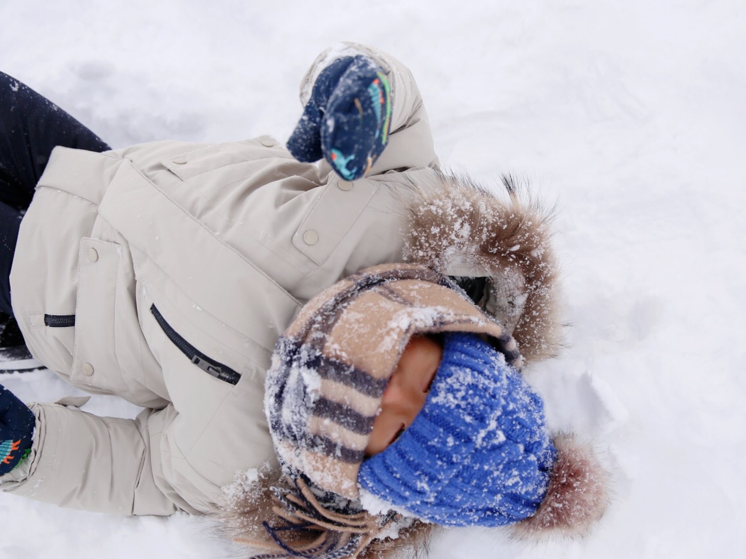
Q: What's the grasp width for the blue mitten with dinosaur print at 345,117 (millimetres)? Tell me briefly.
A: About 111 mm.
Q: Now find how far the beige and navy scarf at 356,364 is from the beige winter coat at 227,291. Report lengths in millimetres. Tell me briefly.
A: Best guess: 193 mm.
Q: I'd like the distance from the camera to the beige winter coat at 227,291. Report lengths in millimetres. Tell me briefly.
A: 690 mm, roughly.
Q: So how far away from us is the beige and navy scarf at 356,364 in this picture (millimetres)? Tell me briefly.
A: Its depth is about 593 mm.
